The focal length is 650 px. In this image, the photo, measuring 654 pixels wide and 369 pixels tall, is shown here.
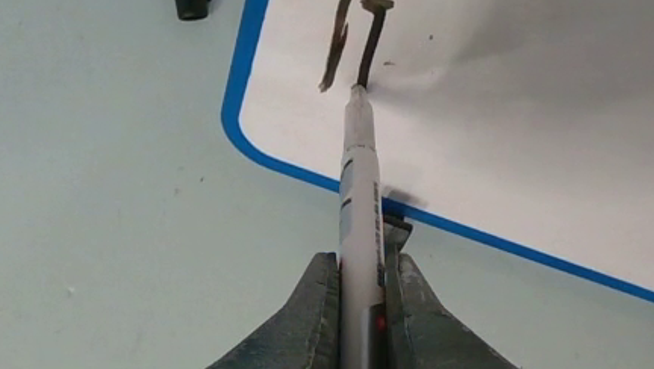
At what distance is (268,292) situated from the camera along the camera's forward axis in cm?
24.8

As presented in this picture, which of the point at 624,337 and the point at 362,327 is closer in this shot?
the point at 362,327

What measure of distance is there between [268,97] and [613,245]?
0.13m

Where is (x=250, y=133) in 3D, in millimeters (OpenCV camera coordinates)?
(-24, -16, 211)

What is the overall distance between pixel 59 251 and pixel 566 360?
0.20 metres

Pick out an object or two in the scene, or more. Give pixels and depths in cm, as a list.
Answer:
- slim black-and-white marker [358,168]: 16.0 cm

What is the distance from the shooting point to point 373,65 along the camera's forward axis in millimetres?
180

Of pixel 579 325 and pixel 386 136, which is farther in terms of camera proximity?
pixel 579 325

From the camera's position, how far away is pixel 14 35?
0.24 metres

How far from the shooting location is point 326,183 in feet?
0.73

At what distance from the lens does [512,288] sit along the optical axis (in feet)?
0.83

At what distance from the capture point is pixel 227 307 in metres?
0.25

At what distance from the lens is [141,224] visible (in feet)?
0.80

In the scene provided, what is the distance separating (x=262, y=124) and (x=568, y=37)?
95mm

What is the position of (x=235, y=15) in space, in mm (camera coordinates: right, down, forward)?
(-33, -62, 242)

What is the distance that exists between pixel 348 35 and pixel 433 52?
23 millimetres

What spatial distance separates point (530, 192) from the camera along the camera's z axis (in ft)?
0.68

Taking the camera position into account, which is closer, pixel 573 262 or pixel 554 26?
pixel 554 26
